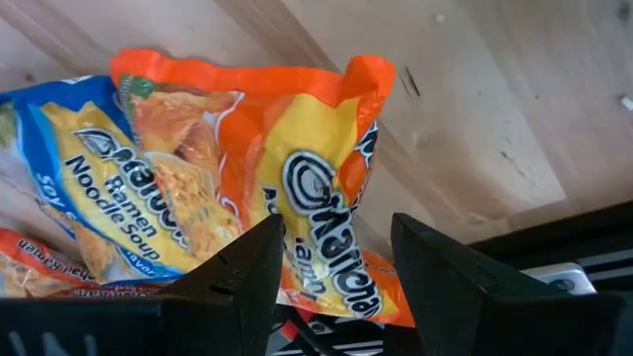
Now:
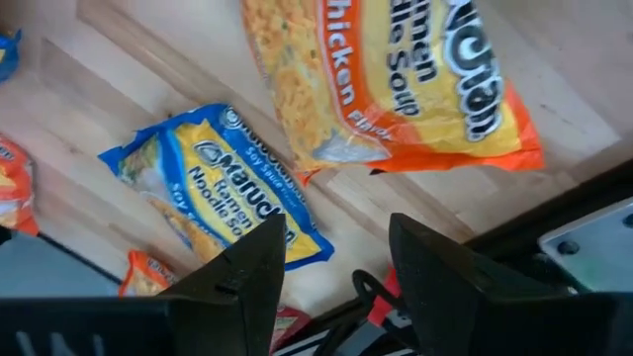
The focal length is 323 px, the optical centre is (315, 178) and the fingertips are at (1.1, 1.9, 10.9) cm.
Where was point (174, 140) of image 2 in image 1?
[41, 120]
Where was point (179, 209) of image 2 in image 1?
[53, 205]
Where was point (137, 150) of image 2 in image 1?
out of view
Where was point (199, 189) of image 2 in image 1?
[81, 186]
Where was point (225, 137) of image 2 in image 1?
[121, 126]
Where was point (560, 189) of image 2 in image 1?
[495, 233]
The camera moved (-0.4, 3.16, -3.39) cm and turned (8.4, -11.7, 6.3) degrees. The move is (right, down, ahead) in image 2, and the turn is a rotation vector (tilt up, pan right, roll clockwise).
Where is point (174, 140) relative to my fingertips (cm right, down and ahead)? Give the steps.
Match in image 1: (41, 120)
Lens distortion: small
Without the rotation = (41, 120) rotated by (-8.4, 11.7, -6.3) degrees = (139, 195)
Parallax in y = 195 − 140 = 55 px
Pixels from centre = 195 − 178 = 17 px
Depth = (focal length × move down − pixels from centre × move ahead) / parallax = (323 × 3.16 − 17 × (-3.39)) / 55 = (1020.68 − (-57.63)) / 55 = 1078.31 / 55 = 19.6 cm
Right of the camera = (x − centre x) × depth / focal length = (174 − 315) × 19.6 / 323 = -8.6 cm
Down from the camera = (y − centre y) × depth / focal length = (140 − 178) × 19.6 / 323 = -2.3 cm
From the fingertips = (right, down, depth) − fingertips = (-8.6, -2.3, 19.6) − (1.1, 1.9, 10.9) = (-9.7, -4.2, 8.7) cm
Is that point where the fingertips would close? no
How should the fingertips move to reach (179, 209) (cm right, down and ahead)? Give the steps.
Match in image 1: (53, 205)
Lens distortion: small
Without the rotation = (53, 205) rotated by (-8.4, 11.7, -6.3) degrees = (149, 270)
Parallax in y = 270 − 209 = 61 px
Pixels from centre = 270 − 178 = 92 px
Depth = (focal length × move down − pixels from centre × move ahead) / parallax = (323 × 3.16 − 92 × (-3.39)) / 61 = (1020.68 − (-311.88)) / 61 = 1332.56 / 61 = 21.8 cm
Right of the camera = (x − centre x) × depth / focal length = (179 − 315) × 21.8 / 323 = -9.2 cm
Down from the camera = (y − centre y) × depth / focal length = (209 − 178) × 21.8 / 323 = 2.1 cm
From the fingertips = (right, down, depth) − fingertips = (-9.2, 2.1, 21.8) − (1.1, 1.9, 10.9) = (-10.3, 0.2, 10.9) cm
Is that point where the fingertips would close? no
